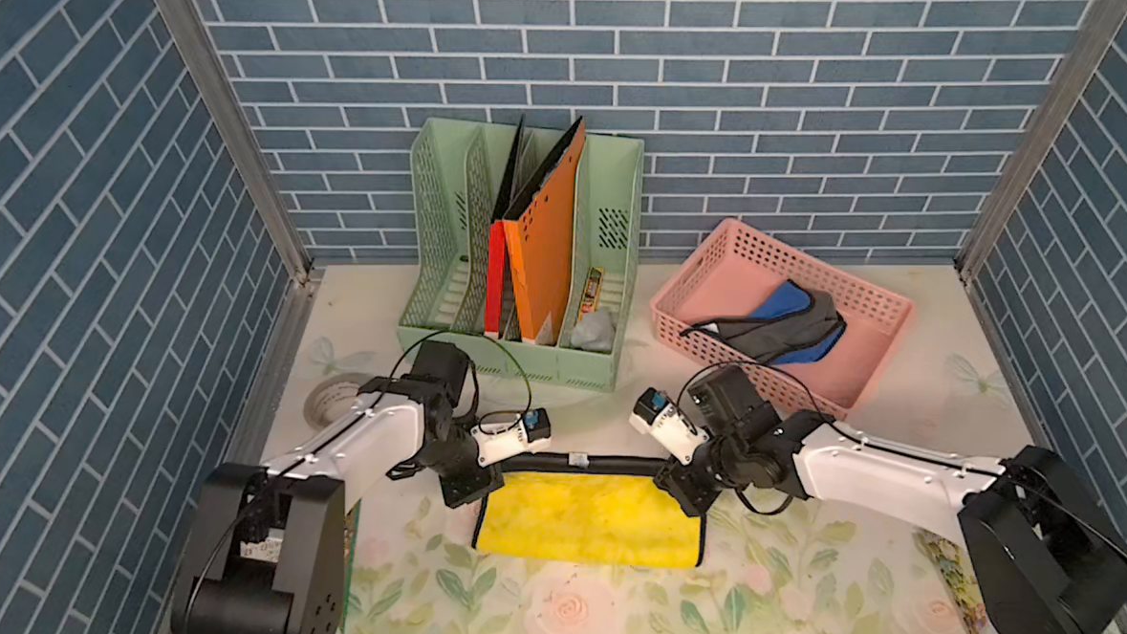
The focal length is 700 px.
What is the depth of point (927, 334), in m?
1.139
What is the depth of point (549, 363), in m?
1.026
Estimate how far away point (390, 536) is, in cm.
91.5
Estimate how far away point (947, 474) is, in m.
0.532
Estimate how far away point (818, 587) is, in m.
0.879
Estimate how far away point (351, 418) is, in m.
0.608
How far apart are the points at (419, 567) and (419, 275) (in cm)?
43.3
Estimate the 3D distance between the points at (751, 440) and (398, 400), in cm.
35.5
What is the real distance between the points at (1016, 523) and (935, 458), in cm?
8.8
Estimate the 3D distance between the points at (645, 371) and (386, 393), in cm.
50.6
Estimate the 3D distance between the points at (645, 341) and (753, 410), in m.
0.408
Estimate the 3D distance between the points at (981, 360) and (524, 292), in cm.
73.0
